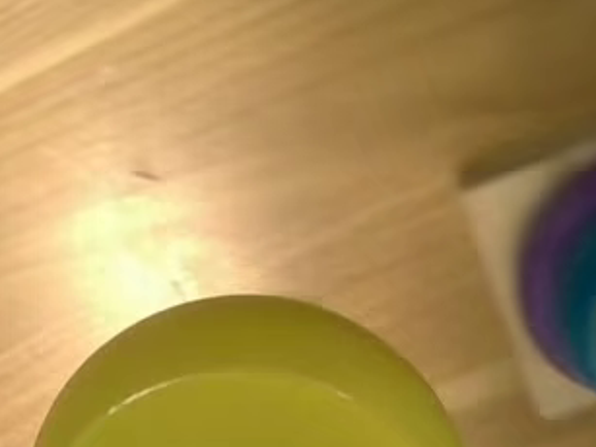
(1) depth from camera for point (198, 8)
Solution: That's 23.5 cm.
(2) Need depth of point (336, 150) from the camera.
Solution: About 25.0 cm from the camera.
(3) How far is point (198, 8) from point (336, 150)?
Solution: It comes to 6.2 cm.
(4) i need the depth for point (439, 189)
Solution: Approximately 25.5 cm.
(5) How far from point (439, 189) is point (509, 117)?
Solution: I'd say 3.1 cm.
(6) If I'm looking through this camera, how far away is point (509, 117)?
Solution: About 24.9 cm.
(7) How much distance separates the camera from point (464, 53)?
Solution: I'd estimate 24.3 cm.
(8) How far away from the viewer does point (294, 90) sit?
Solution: 24.4 cm, roughly.
